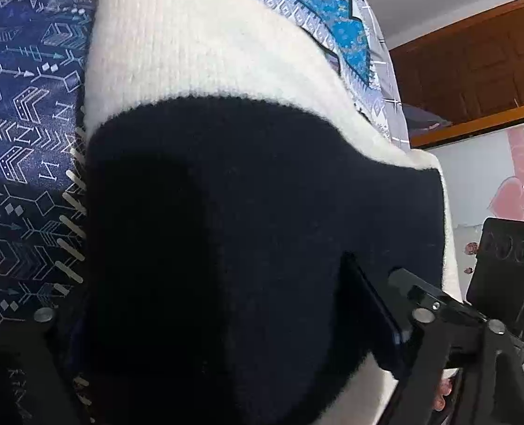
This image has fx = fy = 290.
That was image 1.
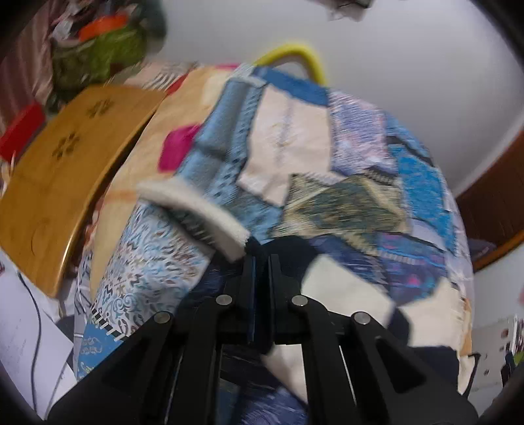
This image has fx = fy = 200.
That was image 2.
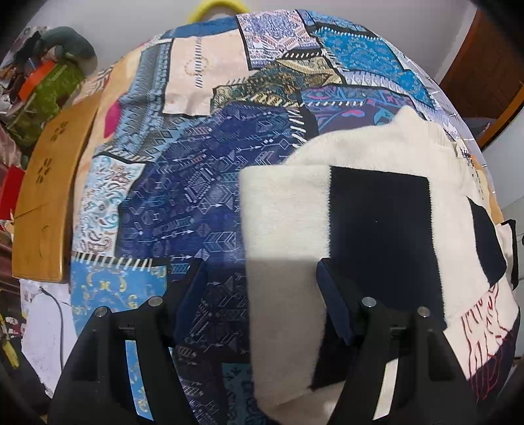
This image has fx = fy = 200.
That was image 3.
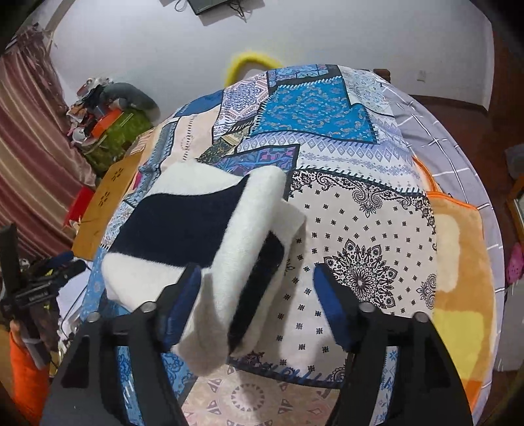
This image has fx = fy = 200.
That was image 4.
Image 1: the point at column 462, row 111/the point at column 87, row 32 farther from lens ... the point at column 462, row 111
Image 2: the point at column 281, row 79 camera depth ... 456 mm
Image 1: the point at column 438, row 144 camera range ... 1189 mm
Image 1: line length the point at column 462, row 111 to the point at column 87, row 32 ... 2099 mm
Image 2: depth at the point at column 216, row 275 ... 196 mm
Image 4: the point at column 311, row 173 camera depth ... 264 mm
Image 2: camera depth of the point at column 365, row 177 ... 345 mm
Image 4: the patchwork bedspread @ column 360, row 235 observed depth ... 229 mm
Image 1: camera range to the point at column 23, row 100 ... 86 mm
